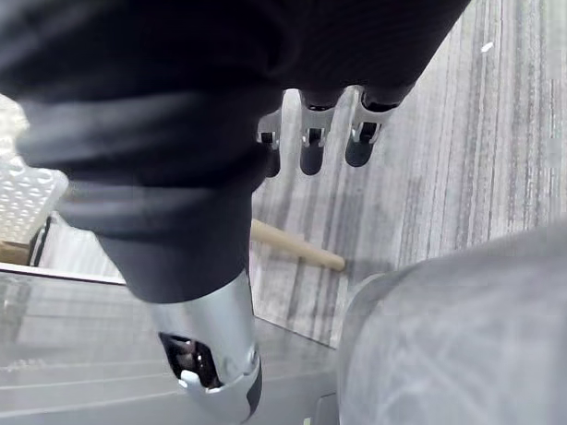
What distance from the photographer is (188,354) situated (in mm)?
68

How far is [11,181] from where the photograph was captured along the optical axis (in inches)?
8.01

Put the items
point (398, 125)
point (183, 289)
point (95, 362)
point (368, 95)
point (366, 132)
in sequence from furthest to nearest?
point (398, 125) → point (95, 362) → point (366, 132) → point (368, 95) → point (183, 289)

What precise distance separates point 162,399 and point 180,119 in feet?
0.938

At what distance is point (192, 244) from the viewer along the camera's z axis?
0.184 ft

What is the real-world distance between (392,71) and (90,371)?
35.6 centimetres

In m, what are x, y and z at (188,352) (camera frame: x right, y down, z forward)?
(-0.024, 0.035, 0.068)

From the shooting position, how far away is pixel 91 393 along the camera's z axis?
0.755 feet

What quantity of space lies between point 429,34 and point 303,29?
3.5cm

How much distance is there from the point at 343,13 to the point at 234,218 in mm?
47

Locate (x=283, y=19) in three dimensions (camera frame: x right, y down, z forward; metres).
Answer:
(0.000, -0.034, 0.050)

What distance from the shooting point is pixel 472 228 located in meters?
0.391

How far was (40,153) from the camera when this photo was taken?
0.161 ft

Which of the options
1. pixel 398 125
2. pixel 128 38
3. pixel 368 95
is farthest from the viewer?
pixel 398 125

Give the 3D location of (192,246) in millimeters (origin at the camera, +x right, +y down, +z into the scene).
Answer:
(-19, 7, 56)

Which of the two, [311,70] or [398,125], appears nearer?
[311,70]

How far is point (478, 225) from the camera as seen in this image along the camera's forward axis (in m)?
0.387

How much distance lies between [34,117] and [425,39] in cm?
8.5

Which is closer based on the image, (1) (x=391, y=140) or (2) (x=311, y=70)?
(2) (x=311, y=70)

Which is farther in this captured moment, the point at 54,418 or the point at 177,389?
the point at 177,389

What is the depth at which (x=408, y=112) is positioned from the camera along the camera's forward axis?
51.3 cm

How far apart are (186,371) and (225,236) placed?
0.131 feet

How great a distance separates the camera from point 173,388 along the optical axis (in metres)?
0.267
